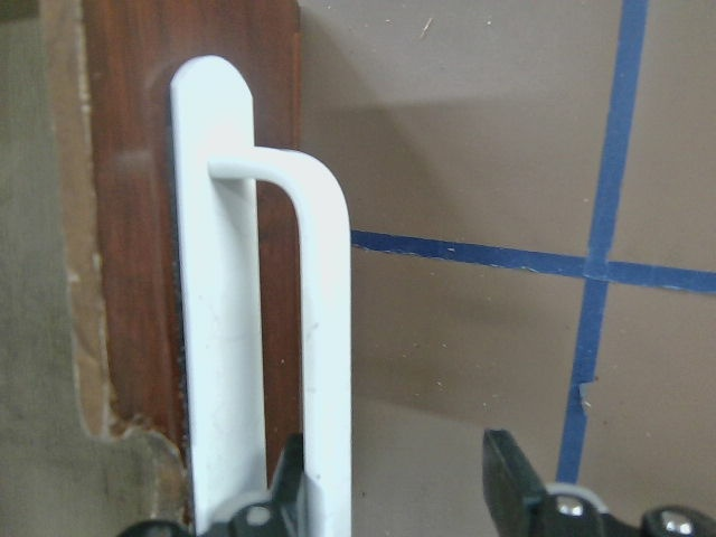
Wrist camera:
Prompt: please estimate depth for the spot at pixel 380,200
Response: 0.279 m

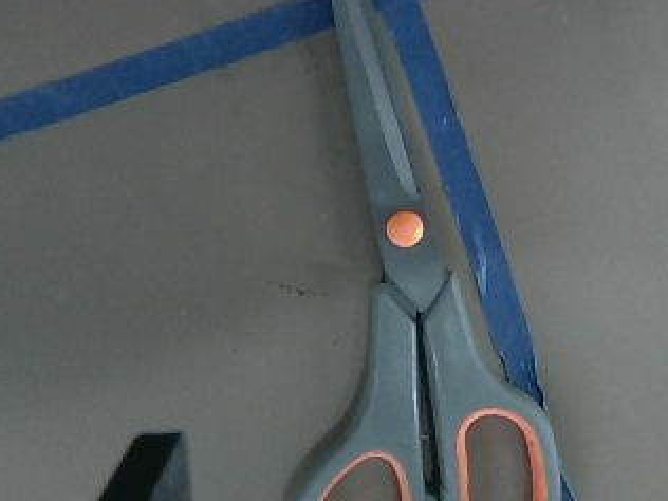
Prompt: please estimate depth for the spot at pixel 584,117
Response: 0.272 m

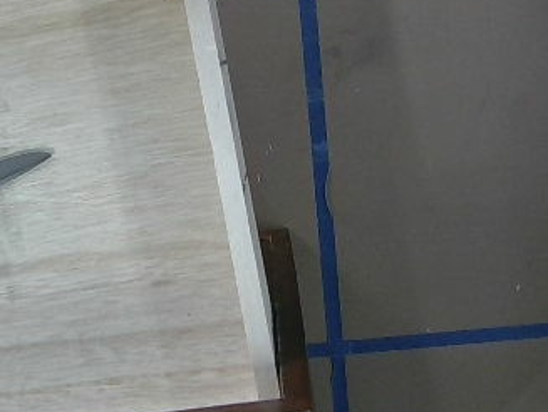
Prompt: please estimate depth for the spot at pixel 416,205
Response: 0.482 m

